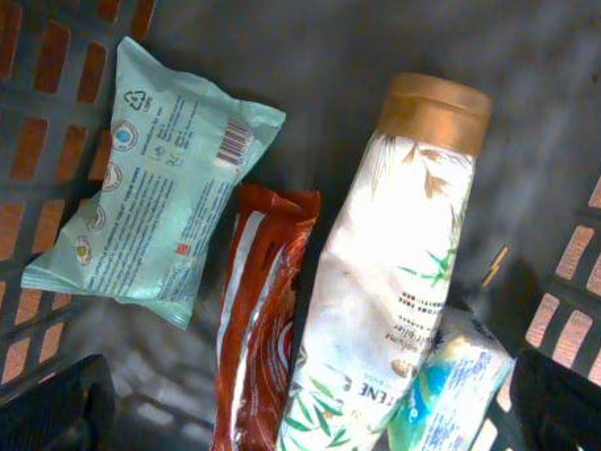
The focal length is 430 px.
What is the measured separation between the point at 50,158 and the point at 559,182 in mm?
245

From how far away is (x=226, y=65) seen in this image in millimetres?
227

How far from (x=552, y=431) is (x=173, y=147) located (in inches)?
6.92

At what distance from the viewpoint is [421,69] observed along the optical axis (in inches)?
8.59

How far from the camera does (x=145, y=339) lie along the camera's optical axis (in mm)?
256

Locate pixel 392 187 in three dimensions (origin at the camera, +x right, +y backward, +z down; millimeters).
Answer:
(41, -189, -17)

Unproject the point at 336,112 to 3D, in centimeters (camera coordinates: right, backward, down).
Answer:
(1.9, -22.6, -6.0)

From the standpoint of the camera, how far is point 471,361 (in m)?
0.184

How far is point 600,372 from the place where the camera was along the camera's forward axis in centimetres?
16.4

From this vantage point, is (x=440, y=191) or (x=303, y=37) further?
(x=303, y=37)

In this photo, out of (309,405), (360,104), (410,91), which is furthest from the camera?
(360,104)

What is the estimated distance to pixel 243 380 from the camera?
0.734 feet

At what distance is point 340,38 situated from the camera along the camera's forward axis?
0.220m

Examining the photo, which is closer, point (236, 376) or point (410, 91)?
point (410, 91)

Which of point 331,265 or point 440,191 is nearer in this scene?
point 440,191

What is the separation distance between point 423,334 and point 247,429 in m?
0.107

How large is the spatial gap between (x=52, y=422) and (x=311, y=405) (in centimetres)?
14.4

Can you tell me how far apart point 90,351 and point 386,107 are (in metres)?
0.217

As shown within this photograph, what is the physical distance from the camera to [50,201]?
19.3cm

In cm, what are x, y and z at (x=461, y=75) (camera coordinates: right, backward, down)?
(8.3, -21.7, -7.7)

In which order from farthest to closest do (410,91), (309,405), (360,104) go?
(360,104)
(309,405)
(410,91)

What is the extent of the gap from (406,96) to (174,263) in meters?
0.132

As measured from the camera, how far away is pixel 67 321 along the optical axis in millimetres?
239
